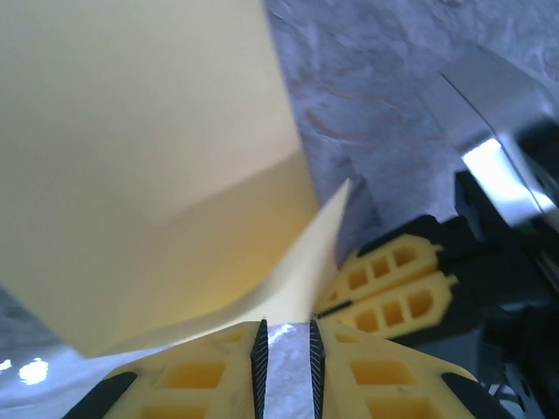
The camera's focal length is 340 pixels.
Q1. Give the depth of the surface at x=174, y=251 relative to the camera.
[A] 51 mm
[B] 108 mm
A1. [B]

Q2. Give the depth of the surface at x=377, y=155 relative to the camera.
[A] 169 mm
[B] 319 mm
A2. [A]

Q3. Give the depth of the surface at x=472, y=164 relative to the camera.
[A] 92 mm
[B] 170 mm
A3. [A]

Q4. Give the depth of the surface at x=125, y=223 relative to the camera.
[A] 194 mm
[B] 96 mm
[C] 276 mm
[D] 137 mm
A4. [B]

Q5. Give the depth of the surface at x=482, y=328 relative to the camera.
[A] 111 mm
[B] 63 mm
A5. [A]

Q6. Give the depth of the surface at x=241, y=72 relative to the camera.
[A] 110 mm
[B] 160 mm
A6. [A]

